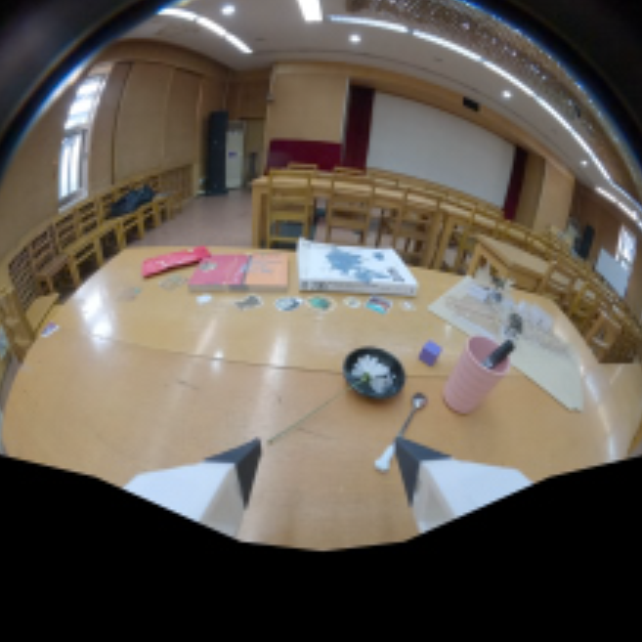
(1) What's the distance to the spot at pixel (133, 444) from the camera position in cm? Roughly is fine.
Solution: About 24 cm
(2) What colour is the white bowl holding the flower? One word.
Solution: Black
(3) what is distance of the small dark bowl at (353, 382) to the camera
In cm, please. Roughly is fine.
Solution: About 35 cm
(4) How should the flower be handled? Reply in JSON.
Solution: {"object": "flower", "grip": "gentle", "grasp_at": "stem", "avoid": "crushing the petals"}
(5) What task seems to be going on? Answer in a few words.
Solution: Picking up or arranging tabletop items
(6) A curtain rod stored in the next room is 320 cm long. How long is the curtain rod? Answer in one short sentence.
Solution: The curtain rod is 320 cm long.
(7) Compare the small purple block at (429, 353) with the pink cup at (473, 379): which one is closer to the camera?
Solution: The pink cup
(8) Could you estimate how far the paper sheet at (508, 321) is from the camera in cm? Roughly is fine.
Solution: About 48 cm
